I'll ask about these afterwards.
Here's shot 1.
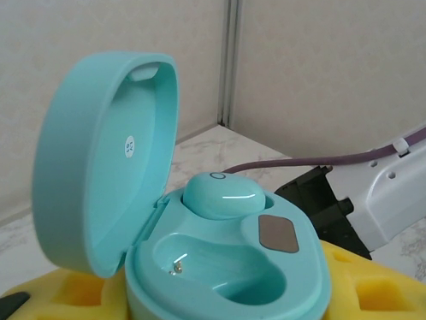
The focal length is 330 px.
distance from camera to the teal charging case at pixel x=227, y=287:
6.5 cm
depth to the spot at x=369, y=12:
66.8 cm
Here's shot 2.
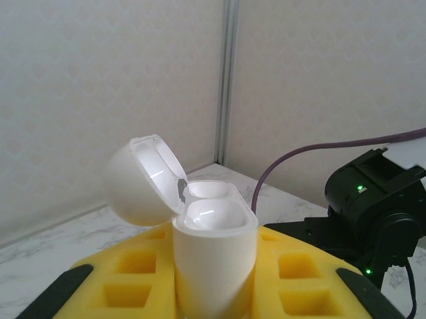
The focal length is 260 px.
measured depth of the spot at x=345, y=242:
24.4 cm
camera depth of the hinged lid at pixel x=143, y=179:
7.2 cm
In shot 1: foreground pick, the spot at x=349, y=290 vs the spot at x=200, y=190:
the spot at x=349, y=290
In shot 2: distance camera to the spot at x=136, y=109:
68.7 cm
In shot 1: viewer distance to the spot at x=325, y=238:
24.0 cm
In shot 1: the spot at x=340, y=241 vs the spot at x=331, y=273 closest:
the spot at x=331, y=273
